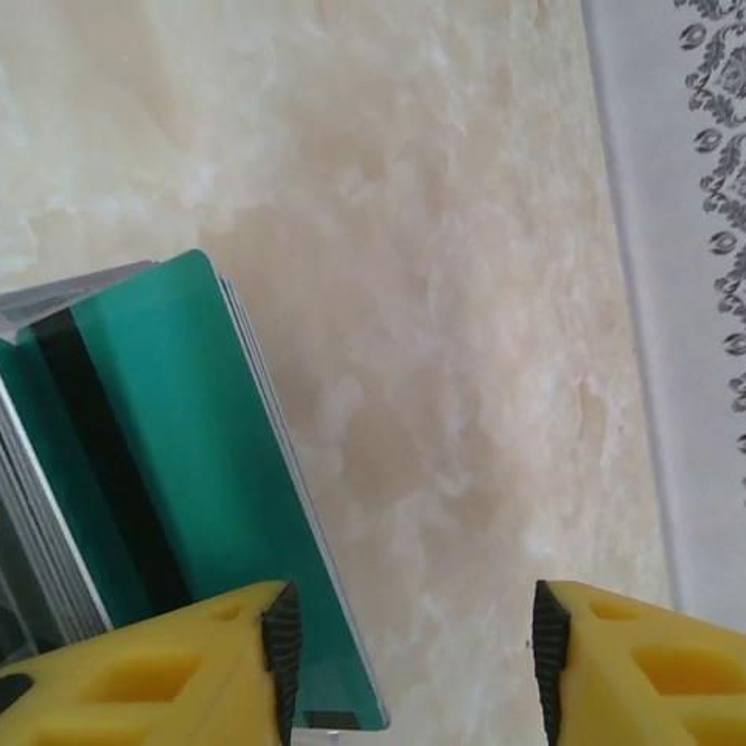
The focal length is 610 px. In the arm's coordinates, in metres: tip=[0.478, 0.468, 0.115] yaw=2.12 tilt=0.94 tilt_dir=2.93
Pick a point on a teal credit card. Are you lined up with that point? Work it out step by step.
Teal credit card: pixel (145, 361)
Spot straight below the gripper: (336, 593)
Offset right in the picture ≈ -0.034 m
Offset up in the picture ≈ 0.038 m
Picture right, in the arm's axes = (cos(yaw), sin(yaw)) = (cos(2.12), sin(2.12)) = (-0.522, 0.853)
Picture up, in the arm's axes = (-sin(yaw), cos(yaw)) = (-0.853, -0.522)
Move = offset right × picture right + offset up × picture up = -0.034 × (-0.522, 0.853) + 0.038 × (-0.853, -0.522) = (-0.015, -0.049) m
Goal = tip + move = (0.478, 0.468) + (-0.015, -0.049) = (0.463, 0.419) m
Length of the move = √((-0.015)² + (-0.049)²) = 0.051 m
Lined up (within 0.02 m)? 0.051 ≥ 0.02, so no
